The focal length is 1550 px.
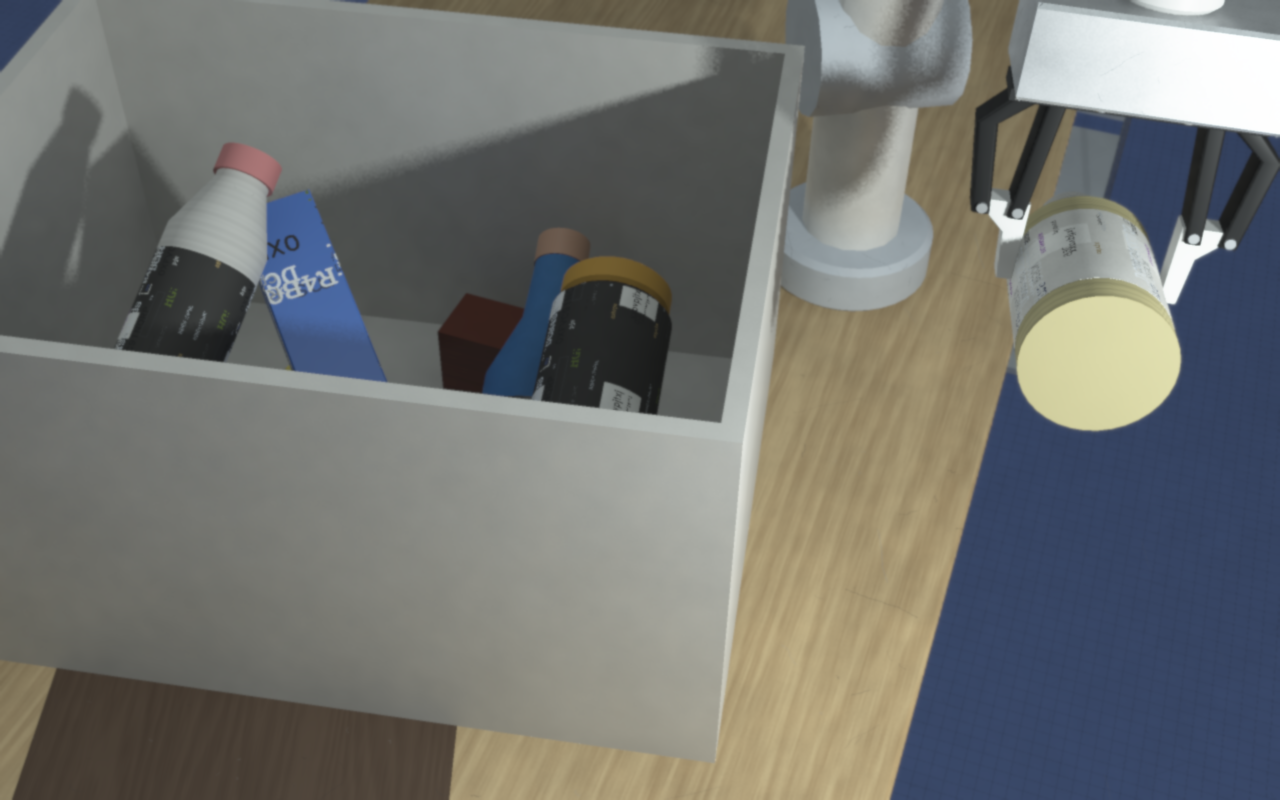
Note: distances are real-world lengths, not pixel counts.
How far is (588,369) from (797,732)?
0.680 feet

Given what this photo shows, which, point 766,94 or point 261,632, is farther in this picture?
point 766,94

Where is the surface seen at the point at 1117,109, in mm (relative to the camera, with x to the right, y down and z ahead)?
(185, -113, 603)

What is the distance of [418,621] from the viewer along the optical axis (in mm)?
713

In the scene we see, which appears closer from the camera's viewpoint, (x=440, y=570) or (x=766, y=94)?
(x=440, y=570)

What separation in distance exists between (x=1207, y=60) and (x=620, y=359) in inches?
11.79

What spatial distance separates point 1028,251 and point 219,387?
343mm

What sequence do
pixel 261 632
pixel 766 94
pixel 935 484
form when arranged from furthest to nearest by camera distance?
pixel 935 484 → pixel 766 94 → pixel 261 632

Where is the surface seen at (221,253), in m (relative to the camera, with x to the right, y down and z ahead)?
(-0.195, -0.068, 0.721)

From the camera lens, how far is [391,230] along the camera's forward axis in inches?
36.83

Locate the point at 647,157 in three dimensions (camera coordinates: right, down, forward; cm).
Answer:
(0.4, -13.6, 87.0)

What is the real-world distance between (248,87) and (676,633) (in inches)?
16.34

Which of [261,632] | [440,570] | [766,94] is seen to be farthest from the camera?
[766,94]

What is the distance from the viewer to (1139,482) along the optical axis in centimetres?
213.2

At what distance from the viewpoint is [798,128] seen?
1154 millimetres

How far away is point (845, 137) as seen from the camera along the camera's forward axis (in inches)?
36.91

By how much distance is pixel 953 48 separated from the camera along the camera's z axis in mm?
891

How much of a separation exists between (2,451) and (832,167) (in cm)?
51.3

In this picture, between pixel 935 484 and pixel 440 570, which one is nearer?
pixel 440 570

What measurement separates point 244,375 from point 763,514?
0.34 metres

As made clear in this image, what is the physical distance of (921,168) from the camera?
111.9 centimetres

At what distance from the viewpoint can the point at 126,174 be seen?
0.92 metres

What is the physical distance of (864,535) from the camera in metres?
0.86
